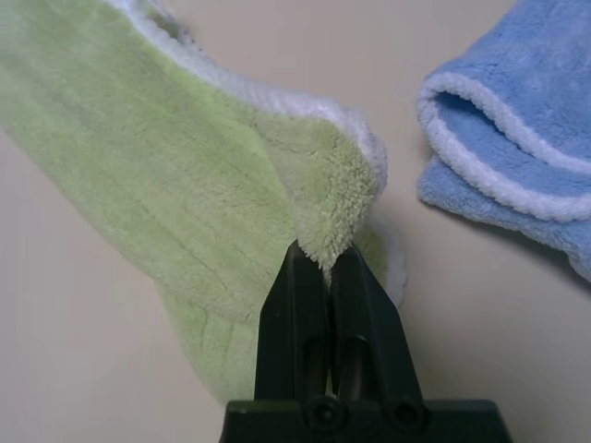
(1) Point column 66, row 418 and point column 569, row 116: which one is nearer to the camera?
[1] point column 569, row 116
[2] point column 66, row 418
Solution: [1]
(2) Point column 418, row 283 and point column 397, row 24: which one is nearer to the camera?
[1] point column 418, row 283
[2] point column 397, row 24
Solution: [1]
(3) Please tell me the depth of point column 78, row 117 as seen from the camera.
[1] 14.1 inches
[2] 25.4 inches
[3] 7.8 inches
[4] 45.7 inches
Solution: [3]
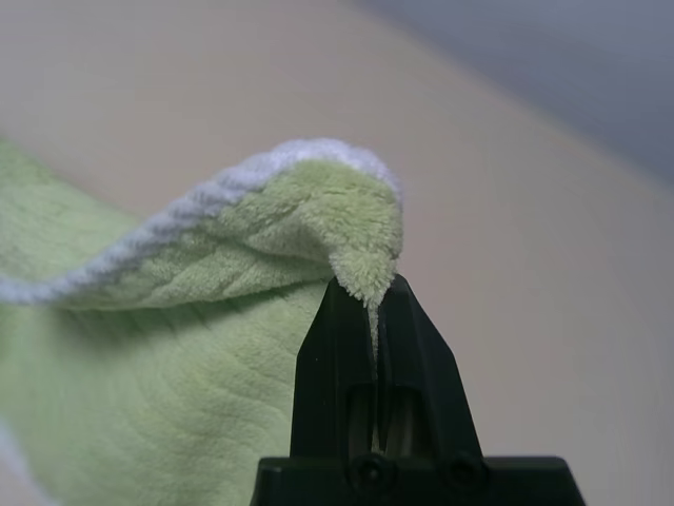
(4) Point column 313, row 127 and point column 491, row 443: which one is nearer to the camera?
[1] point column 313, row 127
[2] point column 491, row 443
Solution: [2]
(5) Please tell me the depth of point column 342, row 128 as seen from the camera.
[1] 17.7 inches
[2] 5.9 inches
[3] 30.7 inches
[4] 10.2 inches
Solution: [1]
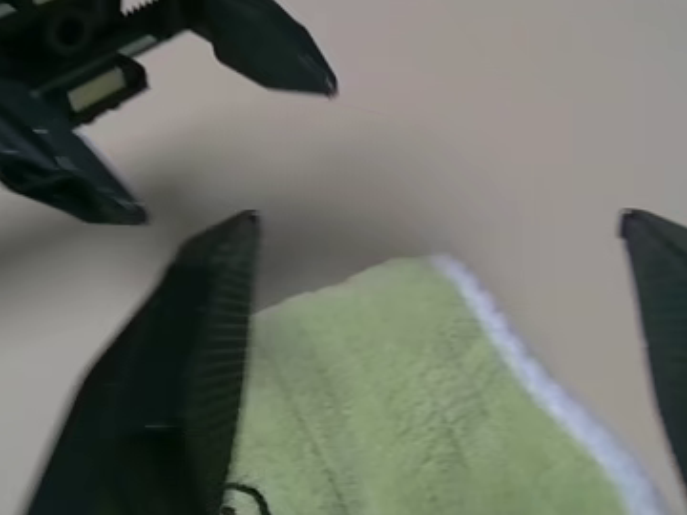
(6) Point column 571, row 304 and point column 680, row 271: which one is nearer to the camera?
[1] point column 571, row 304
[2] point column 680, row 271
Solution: [2]
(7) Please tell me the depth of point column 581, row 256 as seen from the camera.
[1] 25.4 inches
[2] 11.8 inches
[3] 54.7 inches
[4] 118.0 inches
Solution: [2]
